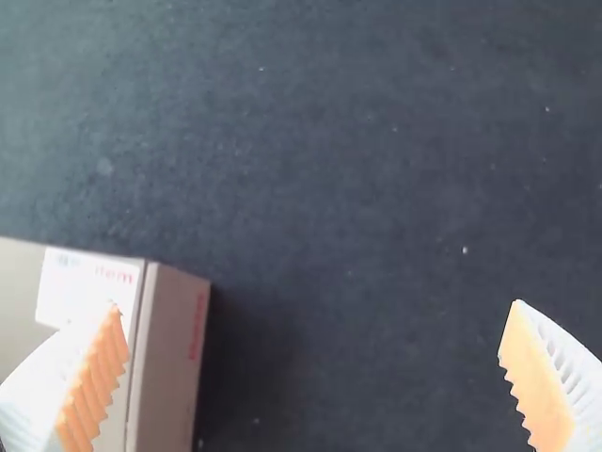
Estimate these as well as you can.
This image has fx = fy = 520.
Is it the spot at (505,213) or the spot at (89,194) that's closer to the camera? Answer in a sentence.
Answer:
Of the spot at (89,194) and the spot at (505,213), the one nearer the lens is the spot at (505,213).
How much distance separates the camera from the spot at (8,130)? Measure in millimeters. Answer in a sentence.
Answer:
The depth of the spot at (8,130) is 408 mm.
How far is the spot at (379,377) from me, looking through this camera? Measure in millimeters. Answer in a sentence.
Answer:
The spot at (379,377) lies at roughly 314 mm from the camera.
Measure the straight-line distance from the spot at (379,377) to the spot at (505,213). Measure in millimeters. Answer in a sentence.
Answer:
The direct distance between the spot at (379,377) and the spot at (505,213) works out to 135 mm.
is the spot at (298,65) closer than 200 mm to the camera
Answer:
no
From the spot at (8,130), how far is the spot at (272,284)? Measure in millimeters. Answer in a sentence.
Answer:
The real-world distance between the spot at (8,130) and the spot at (272,284) is approximately 305 mm.
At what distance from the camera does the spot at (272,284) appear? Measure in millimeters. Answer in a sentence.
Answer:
The spot at (272,284) sits 337 mm from the camera.
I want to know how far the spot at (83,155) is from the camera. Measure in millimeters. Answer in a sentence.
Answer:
The picture puts the spot at (83,155) at a depth of 384 mm.
